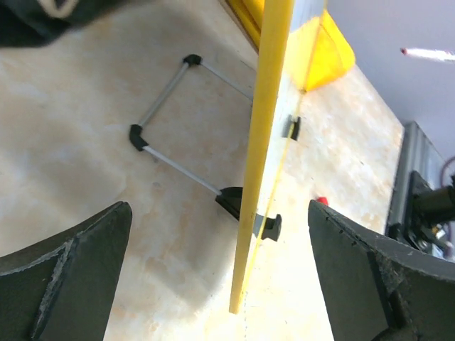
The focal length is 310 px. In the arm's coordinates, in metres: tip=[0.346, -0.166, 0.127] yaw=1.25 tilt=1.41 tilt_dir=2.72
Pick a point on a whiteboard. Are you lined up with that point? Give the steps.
Whiteboard: at (261, 128)
Going straight down, the gripper lands at: (141, 259)
Offset right in the picture: about -0.016 m, after correcting for the viewing angle (in raw pixels, the point is right of the landing spot)
Offset up in the picture: about 0.005 m
Picture right, in the arm's axes = (cos(yaw), sin(yaw)) = (cos(1.25), sin(1.25)) = (0.315, 0.949)
Picture up, in the arm's axes = (-sin(yaw), cos(yaw)) = (-0.949, 0.315)
Move = offset right * picture right + offset up * picture up = -0.016 * (0.315, 0.949) + 0.005 * (-0.949, 0.315) = (-0.010, -0.014) m
Target = tip + move = (0.346, -0.166) + (-0.010, -0.014) = (0.336, -0.180) m
Length of the move = sqrt((-0.010)^2 + (-0.014)^2) = 0.017 m
Lined up (within 0.02 m)? 0.017 < 0.02, so yes
